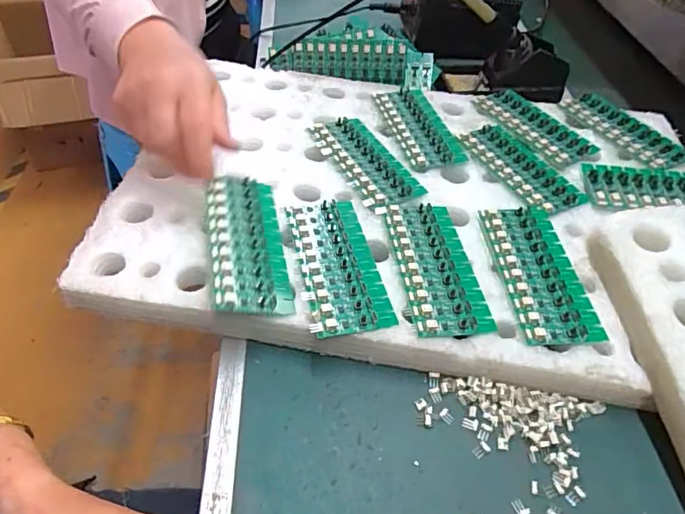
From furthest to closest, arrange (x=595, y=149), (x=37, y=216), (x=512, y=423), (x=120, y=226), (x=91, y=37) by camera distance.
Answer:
(x=37, y=216)
(x=595, y=149)
(x=91, y=37)
(x=120, y=226)
(x=512, y=423)

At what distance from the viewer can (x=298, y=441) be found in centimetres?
34.5

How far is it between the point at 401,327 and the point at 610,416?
168mm

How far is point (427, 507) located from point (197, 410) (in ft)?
2.994

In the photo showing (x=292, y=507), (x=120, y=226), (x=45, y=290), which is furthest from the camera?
(x=45, y=290)

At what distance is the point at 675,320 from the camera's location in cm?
36.3

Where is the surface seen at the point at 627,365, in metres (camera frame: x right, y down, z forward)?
(0.207, 0.079, 0.374)

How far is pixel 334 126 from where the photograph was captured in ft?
1.759

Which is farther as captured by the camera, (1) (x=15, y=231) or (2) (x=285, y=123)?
(1) (x=15, y=231)

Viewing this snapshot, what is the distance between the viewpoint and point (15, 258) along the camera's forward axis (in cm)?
140.3

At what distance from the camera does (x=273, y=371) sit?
0.379 meters

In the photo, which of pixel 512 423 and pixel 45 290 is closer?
pixel 512 423

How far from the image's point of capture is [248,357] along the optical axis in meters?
0.385

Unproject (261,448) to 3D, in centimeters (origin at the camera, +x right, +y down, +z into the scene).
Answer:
(-5.6, 13.1, 33.8)

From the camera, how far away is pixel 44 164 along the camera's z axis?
5.433 feet

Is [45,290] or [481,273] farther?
[45,290]

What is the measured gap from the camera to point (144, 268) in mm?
390

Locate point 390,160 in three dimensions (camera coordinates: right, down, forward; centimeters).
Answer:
(4.8, -9.7, 50.5)

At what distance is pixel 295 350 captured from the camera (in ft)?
1.282

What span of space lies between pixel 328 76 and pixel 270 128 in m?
0.138

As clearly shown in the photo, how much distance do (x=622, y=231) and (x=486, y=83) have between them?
315mm

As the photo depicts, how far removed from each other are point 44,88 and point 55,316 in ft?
2.110

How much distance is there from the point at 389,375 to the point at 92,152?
158.9 centimetres
